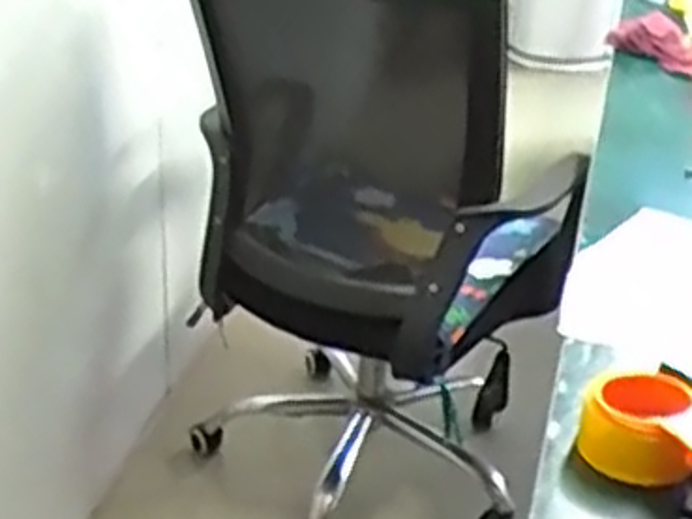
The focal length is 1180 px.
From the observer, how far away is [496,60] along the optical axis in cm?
148.2

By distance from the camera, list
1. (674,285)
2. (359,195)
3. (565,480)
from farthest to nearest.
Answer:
(359,195) → (674,285) → (565,480)

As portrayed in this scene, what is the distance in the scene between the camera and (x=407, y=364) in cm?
174.3

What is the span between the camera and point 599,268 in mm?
1282

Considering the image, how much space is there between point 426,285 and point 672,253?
469 mm

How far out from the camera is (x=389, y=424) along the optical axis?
214.1cm

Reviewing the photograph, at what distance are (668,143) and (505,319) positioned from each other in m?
0.419

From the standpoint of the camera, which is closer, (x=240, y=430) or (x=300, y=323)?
(x=300, y=323)

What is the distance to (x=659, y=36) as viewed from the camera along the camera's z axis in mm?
1905

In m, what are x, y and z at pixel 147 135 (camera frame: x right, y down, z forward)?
(-0.334, -0.208, 1.964)

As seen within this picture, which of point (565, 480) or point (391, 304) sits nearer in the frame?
point (565, 480)

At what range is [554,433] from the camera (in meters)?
1.030

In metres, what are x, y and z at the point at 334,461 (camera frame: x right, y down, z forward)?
(-0.020, 0.356, 2.069)

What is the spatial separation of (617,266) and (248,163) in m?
0.755

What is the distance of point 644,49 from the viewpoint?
6.194ft

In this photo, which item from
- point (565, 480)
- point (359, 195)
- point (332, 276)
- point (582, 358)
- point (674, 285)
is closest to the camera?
point (565, 480)

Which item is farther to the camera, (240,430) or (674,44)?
(240,430)

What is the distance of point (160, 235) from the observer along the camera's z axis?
2.134 m

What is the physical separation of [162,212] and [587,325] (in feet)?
3.641

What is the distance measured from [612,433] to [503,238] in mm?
920

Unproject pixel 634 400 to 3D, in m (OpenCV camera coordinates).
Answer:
(0.236, 0.116, 0.988)

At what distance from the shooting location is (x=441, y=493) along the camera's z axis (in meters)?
2.126

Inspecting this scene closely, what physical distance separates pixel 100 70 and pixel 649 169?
805 mm
